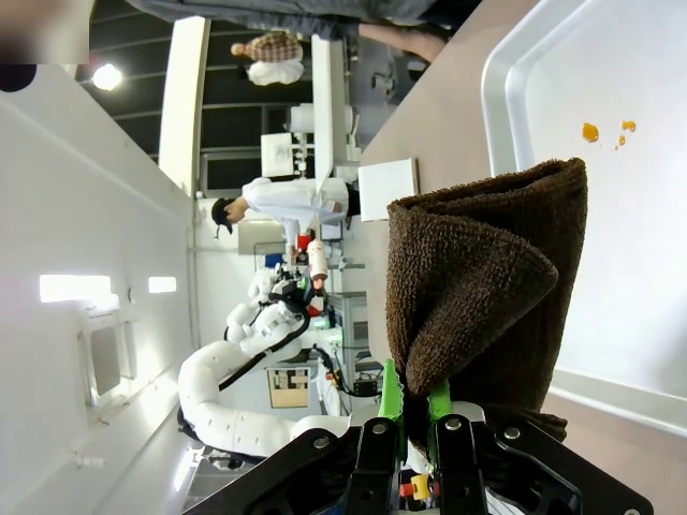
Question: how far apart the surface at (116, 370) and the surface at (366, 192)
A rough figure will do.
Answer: About 2.9 metres

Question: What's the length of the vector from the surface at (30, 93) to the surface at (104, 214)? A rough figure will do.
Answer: About 1.3 metres

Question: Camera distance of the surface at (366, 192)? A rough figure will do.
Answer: About 0.7 metres

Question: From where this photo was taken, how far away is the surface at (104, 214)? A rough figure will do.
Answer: About 2.8 metres

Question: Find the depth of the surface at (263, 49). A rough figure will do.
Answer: About 4.3 metres

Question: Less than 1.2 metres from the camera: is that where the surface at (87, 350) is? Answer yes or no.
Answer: No

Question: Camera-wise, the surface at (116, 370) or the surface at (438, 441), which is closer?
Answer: The surface at (438, 441)

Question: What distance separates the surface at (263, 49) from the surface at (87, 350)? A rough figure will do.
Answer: About 4.0 metres

